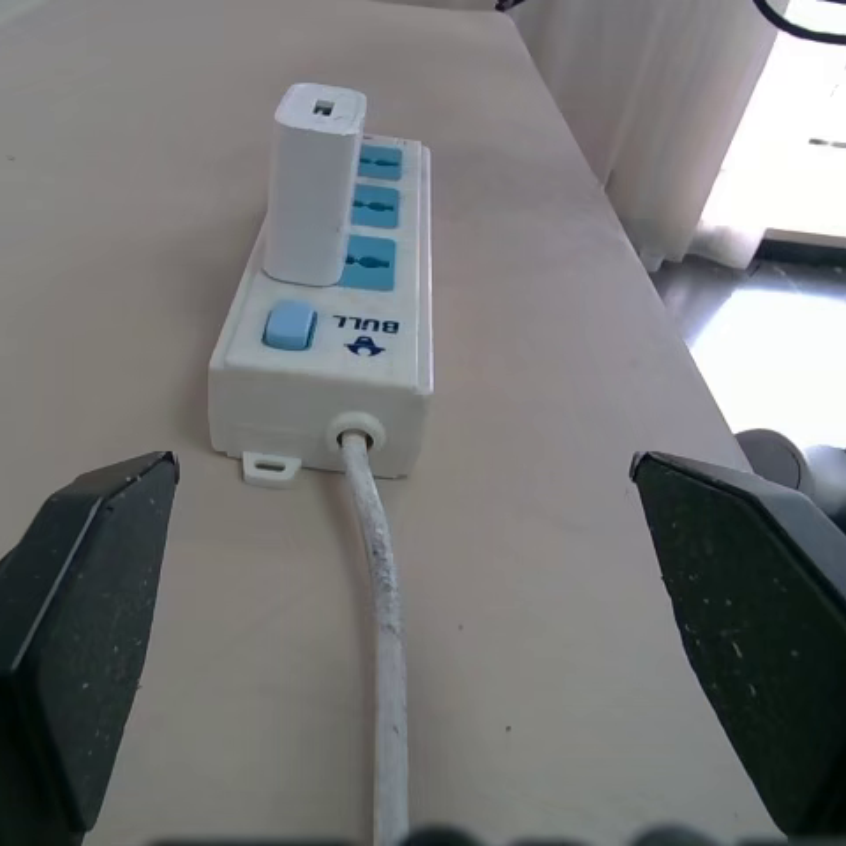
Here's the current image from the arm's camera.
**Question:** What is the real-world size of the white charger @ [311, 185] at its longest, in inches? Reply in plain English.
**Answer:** Tip to tip, the white charger @ [311, 185] measures about 2.2 inches.

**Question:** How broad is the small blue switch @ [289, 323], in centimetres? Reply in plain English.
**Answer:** The real-world width of the small blue switch @ [289, 323] is close to 1.3 centimetres.

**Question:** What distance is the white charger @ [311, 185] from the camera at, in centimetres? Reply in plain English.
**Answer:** The distance between the lens and the white charger @ [311, 185] is 18.1 centimetres.

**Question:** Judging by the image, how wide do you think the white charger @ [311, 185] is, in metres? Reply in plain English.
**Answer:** Measured across, the white charger @ [311, 185] comes to 0.022 metres.

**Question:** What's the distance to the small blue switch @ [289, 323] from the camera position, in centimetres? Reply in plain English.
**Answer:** The distance between the lens and the small blue switch @ [289, 323] is 17.7 centimetres.

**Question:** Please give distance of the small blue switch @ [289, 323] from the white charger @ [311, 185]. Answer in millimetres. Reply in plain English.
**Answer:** Going straight from the small blue switch @ [289, 323] to the white charger @ [311, 185] covers 37 millimetres.

